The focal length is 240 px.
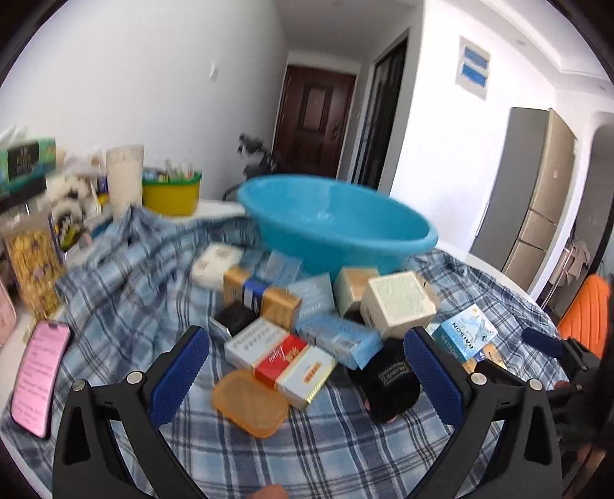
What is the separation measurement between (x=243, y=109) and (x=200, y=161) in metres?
0.91

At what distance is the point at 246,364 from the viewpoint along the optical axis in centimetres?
18.1

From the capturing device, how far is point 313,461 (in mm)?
133

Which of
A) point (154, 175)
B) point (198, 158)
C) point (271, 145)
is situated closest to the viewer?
point (154, 175)

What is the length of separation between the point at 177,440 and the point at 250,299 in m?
0.16

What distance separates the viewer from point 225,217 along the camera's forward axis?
1.335 feet

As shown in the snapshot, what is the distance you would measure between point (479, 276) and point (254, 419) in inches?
21.80

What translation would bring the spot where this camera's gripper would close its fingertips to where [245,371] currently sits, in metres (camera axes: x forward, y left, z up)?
(0.051, 0.053, -0.062)

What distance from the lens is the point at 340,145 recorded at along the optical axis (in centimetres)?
386.3

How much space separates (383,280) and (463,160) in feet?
5.92

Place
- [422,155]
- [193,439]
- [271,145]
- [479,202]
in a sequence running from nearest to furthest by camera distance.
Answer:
[193,439]
[422,155]
[479,202]
[271,145]

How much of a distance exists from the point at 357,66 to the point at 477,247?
3621 millimetres

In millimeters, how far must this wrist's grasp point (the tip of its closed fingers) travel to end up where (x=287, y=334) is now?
96

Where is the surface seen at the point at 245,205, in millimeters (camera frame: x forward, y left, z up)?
(304, 82, 72)

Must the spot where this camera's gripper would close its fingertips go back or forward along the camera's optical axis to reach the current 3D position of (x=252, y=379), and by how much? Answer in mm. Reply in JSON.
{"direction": "forward", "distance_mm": 46}

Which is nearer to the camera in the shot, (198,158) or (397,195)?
(198,158)

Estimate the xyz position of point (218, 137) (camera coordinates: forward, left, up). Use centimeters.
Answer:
(139.6, 61.3, 83.9)

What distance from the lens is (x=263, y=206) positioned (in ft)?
1.43

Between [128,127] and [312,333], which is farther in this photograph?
[128,127]

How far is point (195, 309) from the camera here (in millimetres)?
254

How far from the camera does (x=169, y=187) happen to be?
42.0 cm

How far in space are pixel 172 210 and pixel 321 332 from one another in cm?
42.5

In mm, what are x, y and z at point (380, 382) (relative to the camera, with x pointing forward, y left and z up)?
(178, -64, -107)

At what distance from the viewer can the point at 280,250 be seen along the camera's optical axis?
0.33 meters

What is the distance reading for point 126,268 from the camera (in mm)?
229

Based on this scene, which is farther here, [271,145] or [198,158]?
[271,145]

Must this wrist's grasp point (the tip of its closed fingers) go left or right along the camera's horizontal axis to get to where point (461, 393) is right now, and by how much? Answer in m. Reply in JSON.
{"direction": "right", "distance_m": 0.049}
